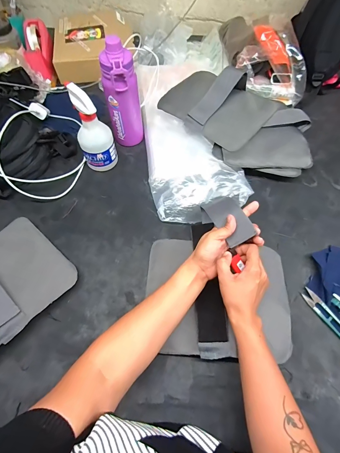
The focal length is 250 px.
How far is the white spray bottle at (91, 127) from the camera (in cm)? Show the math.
Opposite edges: (74, 83), (96, 171)
True span: about 20.5 cm
Apparent span = sqrt((96 - 74)^2 + (171 - 83)^2) = 91 px
Depth = focal length * true span / apparent span = 250 * 20.5 / 91 = 56.3 cm
